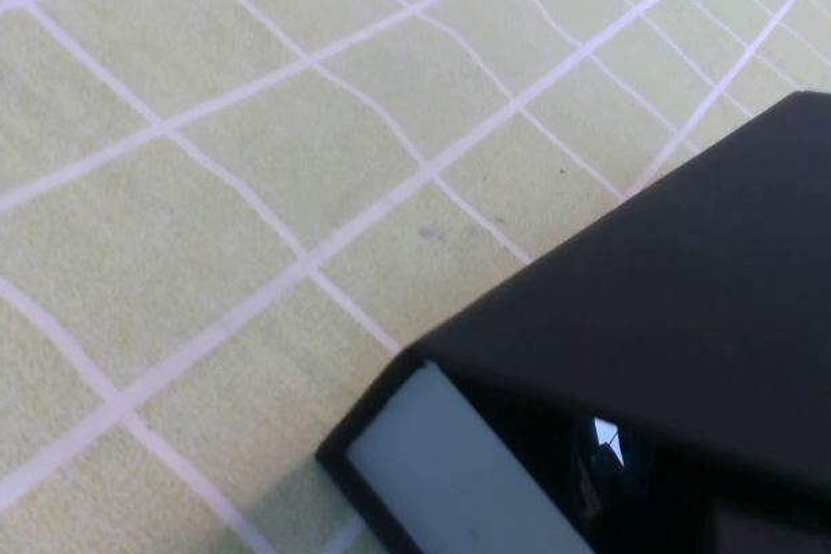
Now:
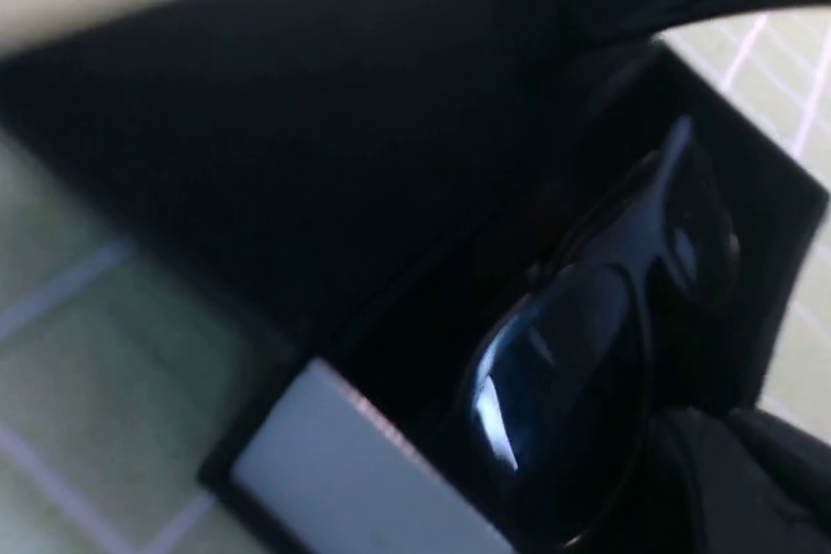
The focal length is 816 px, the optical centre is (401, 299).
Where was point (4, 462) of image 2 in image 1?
[182, 489]
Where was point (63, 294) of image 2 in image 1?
[223, 333]
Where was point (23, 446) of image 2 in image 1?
[197, 474]
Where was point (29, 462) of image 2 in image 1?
[203, 489]
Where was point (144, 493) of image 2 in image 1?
[302, 519]
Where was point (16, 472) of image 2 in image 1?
[193, 498]
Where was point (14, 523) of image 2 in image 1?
[193, 546]
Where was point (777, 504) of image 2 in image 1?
on the gripper
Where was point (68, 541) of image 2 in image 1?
out of view
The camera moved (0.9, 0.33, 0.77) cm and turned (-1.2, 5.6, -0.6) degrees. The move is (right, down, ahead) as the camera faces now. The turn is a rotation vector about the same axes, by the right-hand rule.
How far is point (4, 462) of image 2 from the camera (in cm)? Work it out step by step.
Match in image 1: (182, 489)
Lens distortion: small
Without the rotation = (182, 489) rotated by (1.2, -5.6, 0.6) degrees = (93, 474)
Disparity in x = 93 - 4 = 89 px
Pixels from centre = 93 - 401 = -308 px
Depth = (focal length * move right - pixels from centre * move ahead) / disparity = (816 * 0.9 - (-308) * 0.77) / 89 = (734.4 - (-237.16)) / 89 = 971.56 / 89 = 10.9 cm
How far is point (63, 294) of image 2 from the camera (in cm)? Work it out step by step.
Match in image 1: (223, 333)
Lens distortion: small
Without the rotation = (223, 333) rotated by (1.2, -5.6, 0.6) degrees = (137, 314)
Disparity in x = 137 - 63 = 74 px
Pixels from centre = 137 - 401 = -264 px
Depth = (focal length * move right - pixels from centre * move ahead) / disparity = (816 * 0.9 - (-264) * 0.77) / 74 = (734.4 - (-203.28)) / 74 = 937.68 / 74 = 12.7 cm
